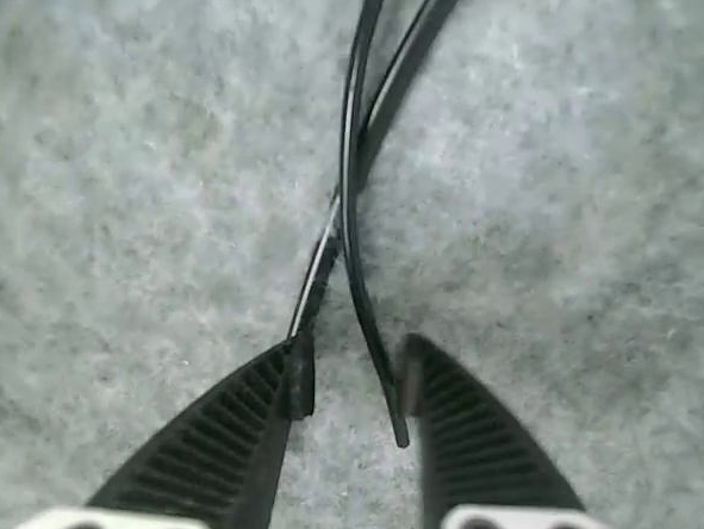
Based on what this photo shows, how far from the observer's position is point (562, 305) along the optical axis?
0.132m

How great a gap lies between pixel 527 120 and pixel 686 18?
3.7cm

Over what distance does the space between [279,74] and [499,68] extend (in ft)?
0.150

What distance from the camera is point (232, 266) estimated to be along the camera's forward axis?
0.124 meters

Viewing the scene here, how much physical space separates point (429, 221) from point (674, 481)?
10.4 cm

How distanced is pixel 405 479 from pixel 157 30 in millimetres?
124

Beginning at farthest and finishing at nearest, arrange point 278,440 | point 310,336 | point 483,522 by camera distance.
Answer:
point 310,336
point 278,440
point 483,522

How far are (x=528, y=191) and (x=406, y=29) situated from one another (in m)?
0.044

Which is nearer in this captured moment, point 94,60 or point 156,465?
point 156,465

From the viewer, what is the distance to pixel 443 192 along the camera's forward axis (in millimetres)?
121

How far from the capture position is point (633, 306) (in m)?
0.133

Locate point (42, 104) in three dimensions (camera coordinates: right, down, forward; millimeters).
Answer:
(-64, -33, 110)

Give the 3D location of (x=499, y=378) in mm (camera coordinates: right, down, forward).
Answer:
(37, 29, 138)

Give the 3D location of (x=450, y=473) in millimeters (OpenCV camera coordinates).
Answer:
(16, 33, 87)

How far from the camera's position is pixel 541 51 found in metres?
0.112

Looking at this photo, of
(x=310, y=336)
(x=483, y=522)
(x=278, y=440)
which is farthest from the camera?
(x=310, y=336)

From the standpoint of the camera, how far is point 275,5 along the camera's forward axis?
0.106 m

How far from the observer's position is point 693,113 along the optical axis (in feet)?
0.389

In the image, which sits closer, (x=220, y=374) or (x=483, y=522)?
(x=483, y=522)

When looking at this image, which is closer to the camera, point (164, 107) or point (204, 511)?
point (204, 511)

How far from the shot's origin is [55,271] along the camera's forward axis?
12.2 cm

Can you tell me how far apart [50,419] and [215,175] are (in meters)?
0.076

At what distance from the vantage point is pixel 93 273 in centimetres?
12.3
